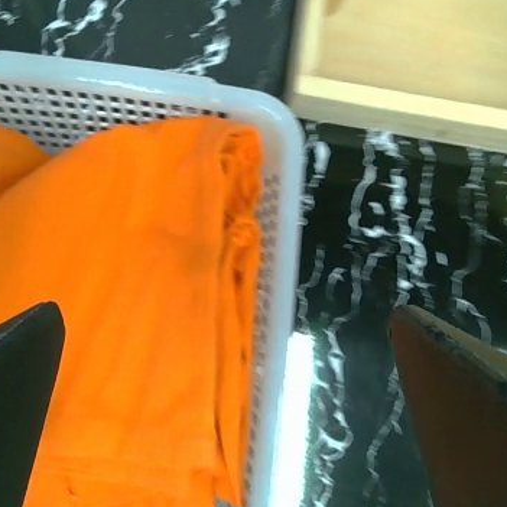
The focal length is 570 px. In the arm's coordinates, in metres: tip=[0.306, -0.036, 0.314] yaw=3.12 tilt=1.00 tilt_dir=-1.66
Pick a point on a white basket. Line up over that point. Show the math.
White basket: at (57, 98)
Where the gripper would land: (203, 312)
Gap right in the picture ≈ -0.099 m
Gap up in the picture ≈ 0.142 m
Picture right, in the arm's axes = (cos(yaw), sin(yaw)) = (cos(3.12), sin(3.12)) = (-1.000, 0.022)
Picture up, in the arm's axes = (-sin(yaw), cos(yaw)) = (-0.022, -1.000)
Move = gap right × picture right + gap up × picture up = -0.099 × (-1.000, 0.022) + 0.142 × (-0.022, -1.000) = (0.096, -0.144) m
Goal = tip + move = (0.306, -0.036) + (0.096, -0.144) = (0.402, -0.180) m
Length of the move = √(0.096² + (-0.144)²) = 0.173 m
Lined up before the move (within 0.02 m)? 0.173 ≥ 0.02, so no
